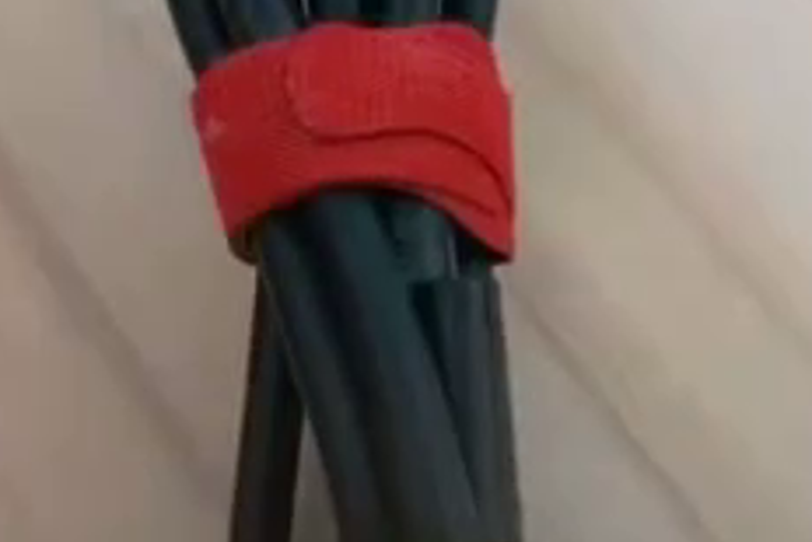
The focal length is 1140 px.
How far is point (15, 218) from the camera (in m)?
0.12
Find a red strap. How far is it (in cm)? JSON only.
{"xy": [348, 106], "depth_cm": 8.8}
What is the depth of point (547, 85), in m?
0.12
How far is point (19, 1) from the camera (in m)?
0.12
